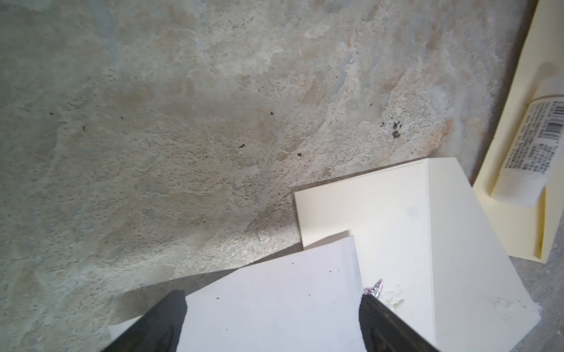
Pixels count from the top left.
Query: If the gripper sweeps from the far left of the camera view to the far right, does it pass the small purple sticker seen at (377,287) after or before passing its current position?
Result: After
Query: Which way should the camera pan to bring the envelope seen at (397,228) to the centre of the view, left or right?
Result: Right
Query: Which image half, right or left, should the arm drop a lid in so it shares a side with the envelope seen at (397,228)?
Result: Right
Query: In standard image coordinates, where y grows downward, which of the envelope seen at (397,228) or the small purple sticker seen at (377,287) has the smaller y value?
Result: The envelope
